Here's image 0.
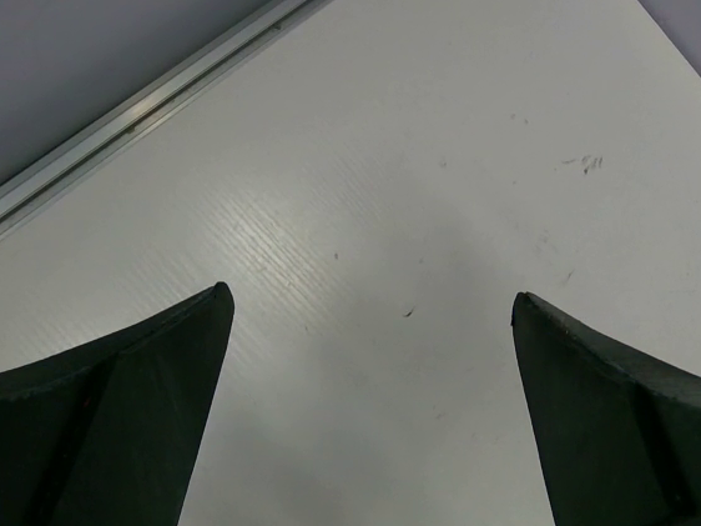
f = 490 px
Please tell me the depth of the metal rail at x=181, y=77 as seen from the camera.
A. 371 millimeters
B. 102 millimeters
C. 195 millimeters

A.

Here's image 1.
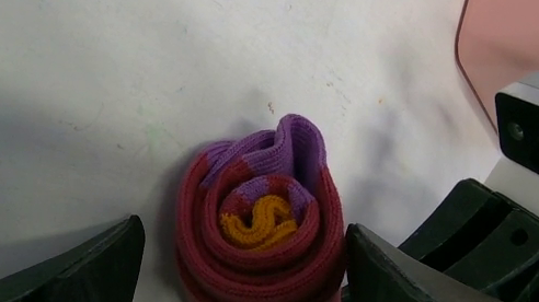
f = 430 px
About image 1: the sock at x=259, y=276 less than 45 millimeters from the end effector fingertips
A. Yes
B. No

A.

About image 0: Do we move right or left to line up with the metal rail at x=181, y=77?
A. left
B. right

A.

